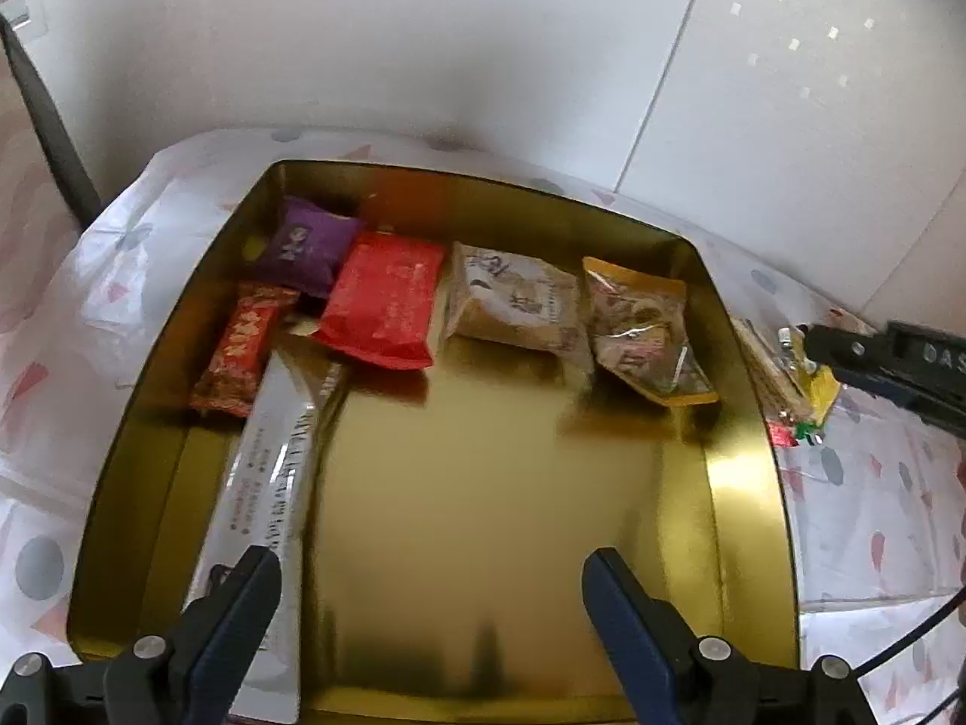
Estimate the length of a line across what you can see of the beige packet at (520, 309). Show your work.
True size ≈ 8.3 cm
Opposite edges: (447, 281), (587, 336)
Apparent size = √((587 − 447)² + (336 − 281)²) = 150 px
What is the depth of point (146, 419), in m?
0.157
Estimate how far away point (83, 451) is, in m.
0.184
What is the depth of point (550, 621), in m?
0.178
